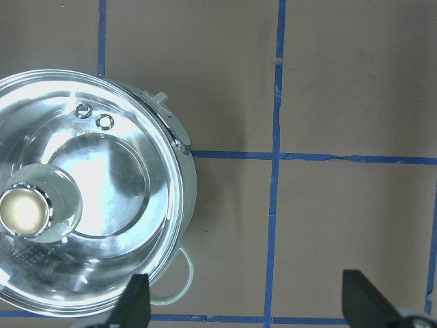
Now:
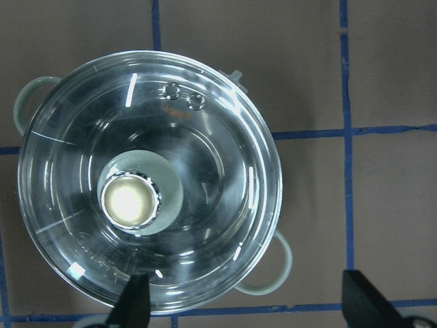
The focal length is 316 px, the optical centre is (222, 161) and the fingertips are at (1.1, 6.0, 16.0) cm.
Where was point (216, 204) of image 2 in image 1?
[139, 216]
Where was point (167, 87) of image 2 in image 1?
[78, 106]
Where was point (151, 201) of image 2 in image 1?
[44, 214]
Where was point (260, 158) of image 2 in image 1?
[171, 178]
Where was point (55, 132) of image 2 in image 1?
out of view
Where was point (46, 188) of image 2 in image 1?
out of view
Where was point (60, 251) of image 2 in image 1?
out of view
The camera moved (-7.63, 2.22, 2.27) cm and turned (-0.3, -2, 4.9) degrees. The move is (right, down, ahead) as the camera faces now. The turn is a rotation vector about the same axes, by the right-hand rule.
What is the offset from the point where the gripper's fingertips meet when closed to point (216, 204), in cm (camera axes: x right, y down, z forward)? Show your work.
In image 1: (139, 216)
Lens distortion: small
Without the rotation = (139, 216) rotated by (0.3, 2, -4.9) degrees = (156, 220)
Disparity in x = 156 − 216 = -60 px
Pixels from centre = 156 − 222 = -66 px
Depth = (focal length × move right − pixels from centre × move ahead) / disparity = (316 × (-7.63) − (-66) × 2.27) / (-60) = (-2411.08 − (-149.82)) / (-60) = -2261.26 / (-60) = 37.7 cm
Right of the camera = (x − centre x) × depth / focal length = (216 − 222) × 37.7 / 316 = -0.7 cm
Down from the camera = (y − centre y) × depth / focal length = (204 − 161) × 37.7 / 316 = 5.1 cm
From the fingertips = (right, down, depth) − fingertips = (-0.7, 5.1, 37.7) − (1.1, 6.0, 16.0) = (-1.8, -0.9, 21.7) cm
Between the fingers? no
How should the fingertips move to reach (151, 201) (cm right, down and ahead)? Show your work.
In image 1: (44, 214)
Lens distortion: small
Without the rotation = (44, 214) rotated by (0.3, 2, -4.9) degrees = (63, 226)
Disparity in x = 63 − 151 = -88 px
Pixels from centre = 63 − 222 = -159 px
Depth = (focal length × move right − pixels from centre × move ahead) / disparity = (316 × (-7.63) − (-159) × 2.27) / (-88) = (-2411.08 − (-360.93)) / (-88) = -2050.15 / (-88) = 23.3 cm
Right of the camera = (x − centre x) × depth / focal length = (151 − 222) × 23.3 / 316 = -5.2 cm
Down from the camera = (y − centre y) × depth / focal length = (201 − 161) × 23.3 / 316 = 2.9 cm
From the fingertips = (right, down, depth) − fingertips = (-5.2, 2.9, 23.3) − (1.1, 6.0, 16.0) = (-6.3, -3.1, 7.3) cm
Between the fingers? no
